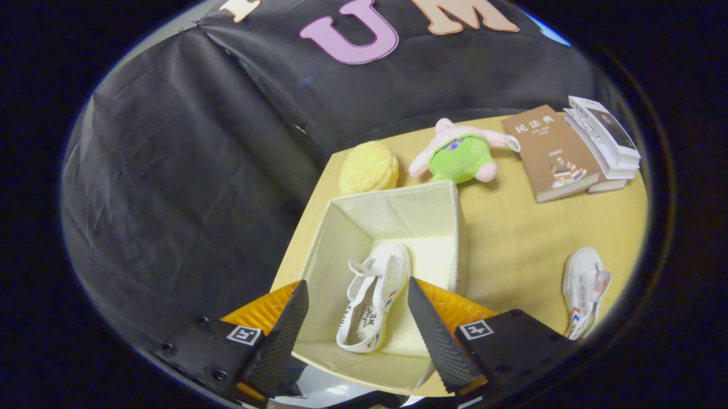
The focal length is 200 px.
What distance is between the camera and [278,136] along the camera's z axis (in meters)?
0.752

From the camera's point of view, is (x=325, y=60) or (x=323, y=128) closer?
(x=325, y=60)

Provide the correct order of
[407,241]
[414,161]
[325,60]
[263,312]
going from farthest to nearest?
[325,60]
[414,161]
[407,241]
[263,312]

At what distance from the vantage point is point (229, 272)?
1.868ft

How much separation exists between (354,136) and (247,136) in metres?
0.454

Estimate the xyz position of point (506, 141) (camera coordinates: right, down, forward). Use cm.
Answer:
(30.1, -15.3, 32.7)

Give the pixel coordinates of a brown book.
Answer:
(551, 153)

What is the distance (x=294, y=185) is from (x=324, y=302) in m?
0.687

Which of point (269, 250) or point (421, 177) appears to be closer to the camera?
point (421, 177)

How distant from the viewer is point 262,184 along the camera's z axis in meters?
0.717

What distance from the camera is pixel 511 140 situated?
32.8 cm

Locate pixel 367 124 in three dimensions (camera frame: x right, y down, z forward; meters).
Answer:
(0.014, -0.377, 0.768)

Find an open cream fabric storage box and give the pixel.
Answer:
(391,215)

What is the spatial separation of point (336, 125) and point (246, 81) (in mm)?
471

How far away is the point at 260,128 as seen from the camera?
681 mm

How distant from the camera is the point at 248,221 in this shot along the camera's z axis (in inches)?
26.16

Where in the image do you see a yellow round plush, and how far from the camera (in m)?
(368, 168), 0.466 m

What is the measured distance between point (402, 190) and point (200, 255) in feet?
2.200

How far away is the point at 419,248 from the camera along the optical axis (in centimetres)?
35.1

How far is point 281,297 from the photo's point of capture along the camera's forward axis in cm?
11.0
